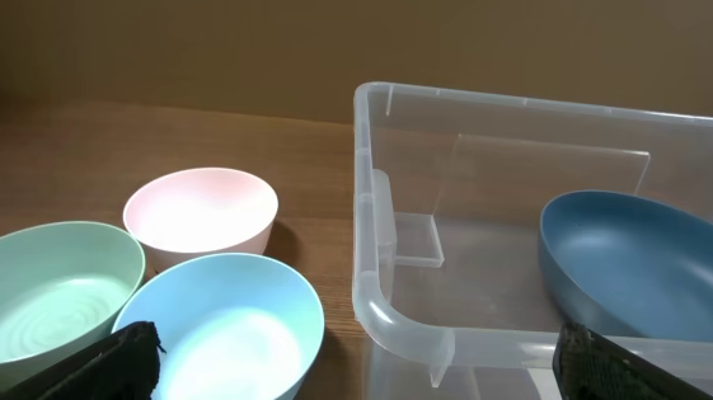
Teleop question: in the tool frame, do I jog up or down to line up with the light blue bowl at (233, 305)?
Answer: Down
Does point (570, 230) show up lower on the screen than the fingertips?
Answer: No
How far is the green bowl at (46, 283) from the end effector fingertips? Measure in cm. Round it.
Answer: 31 cm
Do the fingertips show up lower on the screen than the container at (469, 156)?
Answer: Yes
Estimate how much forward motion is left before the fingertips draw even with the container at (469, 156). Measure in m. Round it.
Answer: 0.30 m
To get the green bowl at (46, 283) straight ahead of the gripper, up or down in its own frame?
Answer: Down
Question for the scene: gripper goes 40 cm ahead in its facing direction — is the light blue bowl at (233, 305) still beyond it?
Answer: No
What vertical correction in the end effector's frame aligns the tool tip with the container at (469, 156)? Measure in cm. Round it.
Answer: Down by 7 cm
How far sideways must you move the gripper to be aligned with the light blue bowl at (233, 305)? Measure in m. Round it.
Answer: Left by 0.09 m
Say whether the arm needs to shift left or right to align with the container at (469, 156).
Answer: Right
